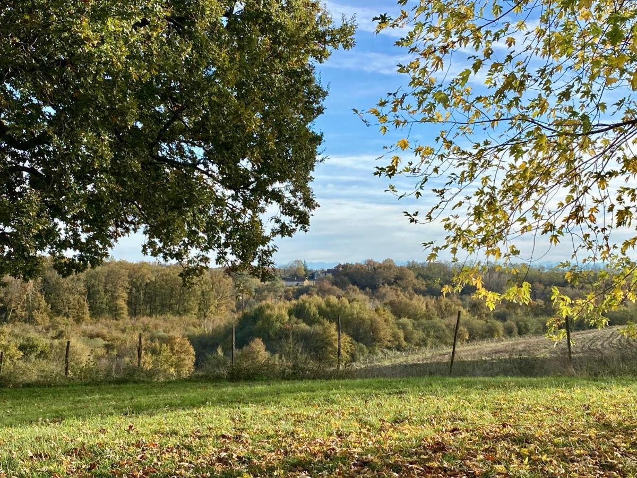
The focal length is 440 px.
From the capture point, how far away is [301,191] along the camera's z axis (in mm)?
11172

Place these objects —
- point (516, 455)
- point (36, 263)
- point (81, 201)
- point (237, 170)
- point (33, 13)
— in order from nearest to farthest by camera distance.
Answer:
point (516, 455)
point (33, 13)
point (81, 201)
point (36, 263)
point (237, 170)

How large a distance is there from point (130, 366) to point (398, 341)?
29.3 m

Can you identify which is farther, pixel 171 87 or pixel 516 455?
pixel 171 87

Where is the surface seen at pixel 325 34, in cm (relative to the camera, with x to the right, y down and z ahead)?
(17, -527, 1133)

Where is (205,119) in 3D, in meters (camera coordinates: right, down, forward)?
(-2.09, -2.20, 8.12)

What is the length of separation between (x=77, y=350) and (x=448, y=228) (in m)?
25.2

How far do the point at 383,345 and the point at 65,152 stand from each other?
37263mm

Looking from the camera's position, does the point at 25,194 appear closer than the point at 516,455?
No

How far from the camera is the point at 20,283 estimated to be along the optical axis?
34156 mm

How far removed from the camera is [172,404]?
9.24m

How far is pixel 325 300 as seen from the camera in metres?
43.9

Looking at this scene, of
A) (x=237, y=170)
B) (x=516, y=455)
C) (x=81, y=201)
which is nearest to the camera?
(x=516, y=455)

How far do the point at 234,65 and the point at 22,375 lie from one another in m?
14.8

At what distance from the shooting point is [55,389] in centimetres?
1495

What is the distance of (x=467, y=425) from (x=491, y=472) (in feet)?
6.64

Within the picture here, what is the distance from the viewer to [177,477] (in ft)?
13.0

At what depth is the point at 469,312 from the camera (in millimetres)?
46062

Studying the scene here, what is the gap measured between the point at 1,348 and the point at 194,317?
26.7 meters

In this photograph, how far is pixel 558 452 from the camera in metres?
4.32

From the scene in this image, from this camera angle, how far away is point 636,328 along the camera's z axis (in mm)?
3910

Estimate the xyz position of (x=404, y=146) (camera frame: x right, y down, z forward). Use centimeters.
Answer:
(81, -87, 414)

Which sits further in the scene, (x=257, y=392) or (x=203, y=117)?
(x=257, y=392)
